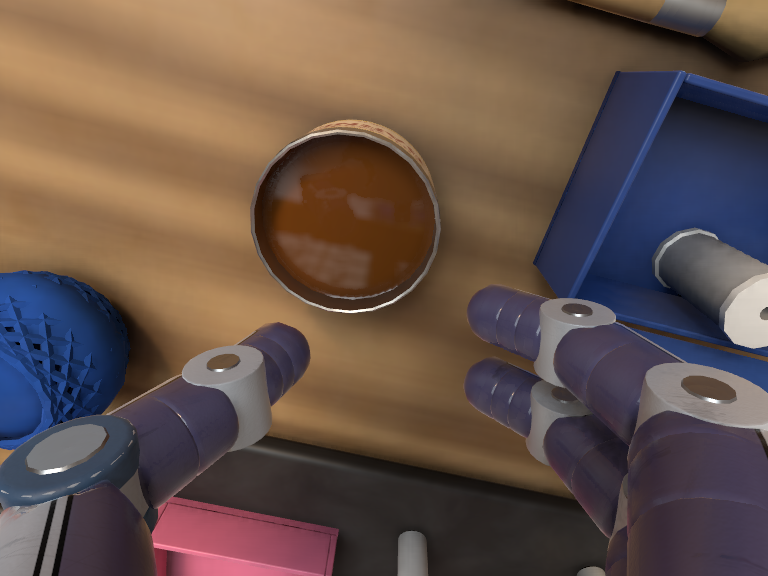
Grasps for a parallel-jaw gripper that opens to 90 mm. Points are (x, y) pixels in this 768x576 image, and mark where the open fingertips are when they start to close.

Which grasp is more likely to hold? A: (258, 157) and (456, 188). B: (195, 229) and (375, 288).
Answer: A

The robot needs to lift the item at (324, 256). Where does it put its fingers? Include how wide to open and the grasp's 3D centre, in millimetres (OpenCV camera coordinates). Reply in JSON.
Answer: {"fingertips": [[256, 166], [445, 244]], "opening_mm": 90, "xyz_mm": [-14, -36, 195]}

